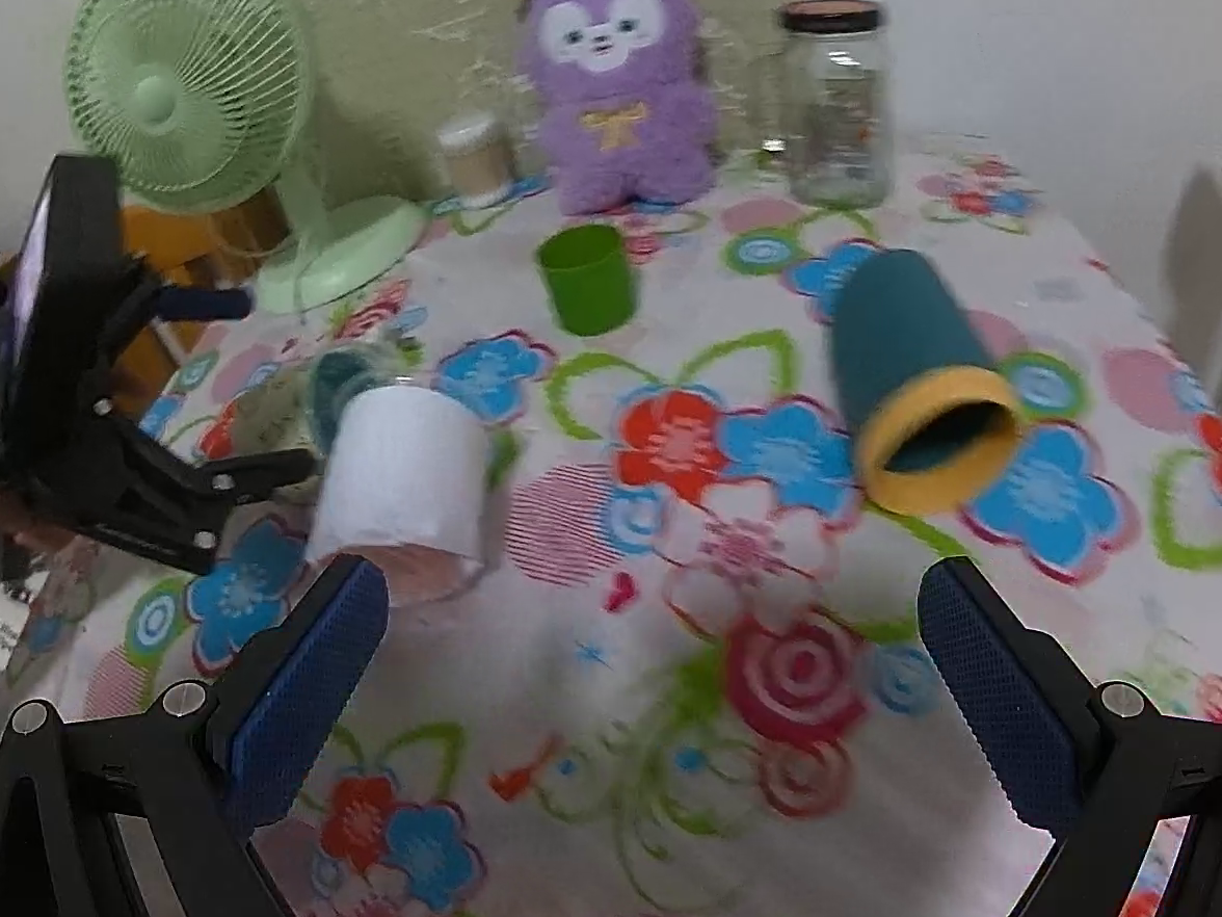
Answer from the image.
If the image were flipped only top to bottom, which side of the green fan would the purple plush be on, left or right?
right
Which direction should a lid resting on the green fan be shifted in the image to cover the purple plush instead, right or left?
right
